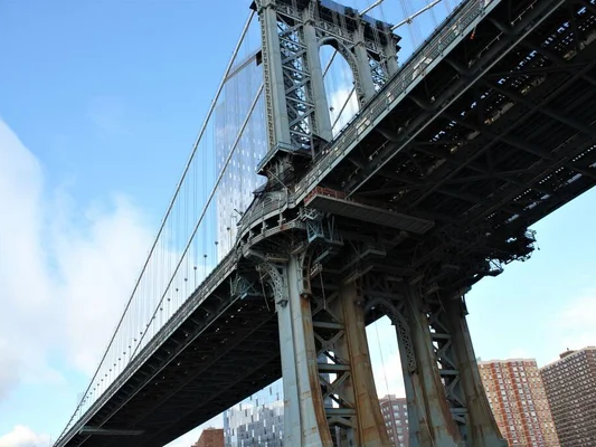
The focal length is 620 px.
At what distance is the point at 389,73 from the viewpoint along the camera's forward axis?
39.0 metres

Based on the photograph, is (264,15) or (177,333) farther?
(177,333)

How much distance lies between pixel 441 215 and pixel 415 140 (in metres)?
7.66

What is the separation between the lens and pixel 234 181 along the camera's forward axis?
142 feet

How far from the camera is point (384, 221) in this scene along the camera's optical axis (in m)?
29.2

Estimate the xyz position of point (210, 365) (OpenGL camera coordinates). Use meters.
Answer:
(-7.45, -12.19, -52.84)

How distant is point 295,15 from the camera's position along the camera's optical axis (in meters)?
36.6

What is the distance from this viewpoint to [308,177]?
2906cm

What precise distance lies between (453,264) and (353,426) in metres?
10.8

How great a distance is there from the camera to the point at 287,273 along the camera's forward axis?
30.8m

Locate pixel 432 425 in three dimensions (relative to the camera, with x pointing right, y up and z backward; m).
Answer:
(6.79, -10.21, -31.01)

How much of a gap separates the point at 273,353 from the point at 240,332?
23.8ft

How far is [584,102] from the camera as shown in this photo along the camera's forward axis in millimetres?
24495

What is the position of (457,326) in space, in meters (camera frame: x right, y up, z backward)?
(9.39, -6.08, -35.98)

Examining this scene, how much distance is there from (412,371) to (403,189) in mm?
10609

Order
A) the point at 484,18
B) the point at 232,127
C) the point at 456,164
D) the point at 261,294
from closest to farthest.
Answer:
the point at 484,18, the point at 456,164, the point at 261,294, the point at 232,127

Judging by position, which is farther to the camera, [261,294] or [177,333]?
[177,333]

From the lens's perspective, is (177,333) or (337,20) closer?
(337,20)

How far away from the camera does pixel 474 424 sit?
33.2 meters

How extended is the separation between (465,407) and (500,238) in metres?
9.53

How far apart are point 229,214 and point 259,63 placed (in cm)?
1065

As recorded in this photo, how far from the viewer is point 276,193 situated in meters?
30.8

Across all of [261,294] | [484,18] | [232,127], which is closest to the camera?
[484,18]
